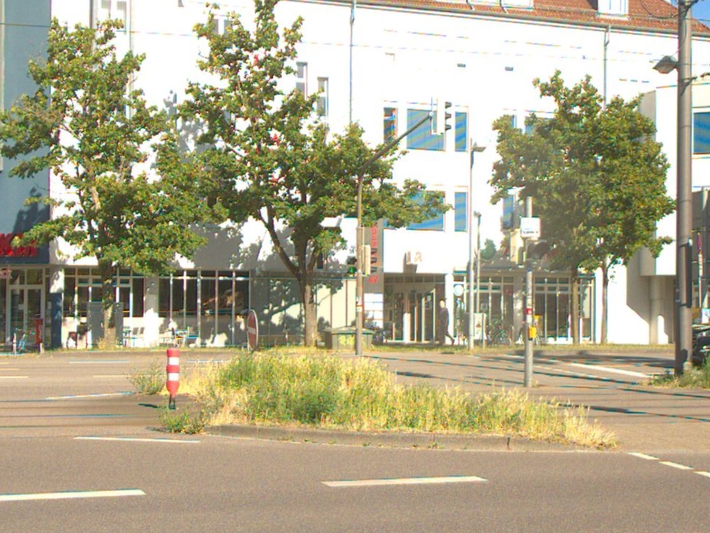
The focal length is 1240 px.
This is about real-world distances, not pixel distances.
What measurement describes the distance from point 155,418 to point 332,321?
3562 cm

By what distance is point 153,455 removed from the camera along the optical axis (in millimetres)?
12008

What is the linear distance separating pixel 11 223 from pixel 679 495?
3922cm

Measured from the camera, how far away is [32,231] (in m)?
38.6

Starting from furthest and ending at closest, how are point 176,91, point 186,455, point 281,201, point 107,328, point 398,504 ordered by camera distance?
point 176,91 → point 281,201 → point 107,328 → point 186,455 → point 398,504

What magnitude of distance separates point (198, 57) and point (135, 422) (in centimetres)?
3610

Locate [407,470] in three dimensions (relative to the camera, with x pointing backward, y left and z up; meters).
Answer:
(-11.18, -0.47, -1.75)

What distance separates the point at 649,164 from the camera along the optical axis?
1969 inches

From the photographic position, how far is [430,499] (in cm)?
952

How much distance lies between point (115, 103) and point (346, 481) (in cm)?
2936

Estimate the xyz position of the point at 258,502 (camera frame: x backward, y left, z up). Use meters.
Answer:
(-9.25, 0.72, -1.69)

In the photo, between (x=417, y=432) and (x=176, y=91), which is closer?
(x=417, y=432)

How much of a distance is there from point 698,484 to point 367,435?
3.66 metres

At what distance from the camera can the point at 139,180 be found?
131 feet

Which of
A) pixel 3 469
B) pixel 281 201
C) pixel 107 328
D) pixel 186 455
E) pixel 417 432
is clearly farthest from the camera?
pixel 281 201

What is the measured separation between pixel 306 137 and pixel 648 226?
46.7ft

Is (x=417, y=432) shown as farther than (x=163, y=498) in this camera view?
Yes

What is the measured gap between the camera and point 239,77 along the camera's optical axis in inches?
1982

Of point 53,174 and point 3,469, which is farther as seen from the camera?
point 53,174

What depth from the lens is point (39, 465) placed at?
11.3m

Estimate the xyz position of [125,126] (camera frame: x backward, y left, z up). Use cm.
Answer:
(-3975, 737, 428)

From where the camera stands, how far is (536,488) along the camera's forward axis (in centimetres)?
1014

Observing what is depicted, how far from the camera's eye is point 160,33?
4825 centimetres
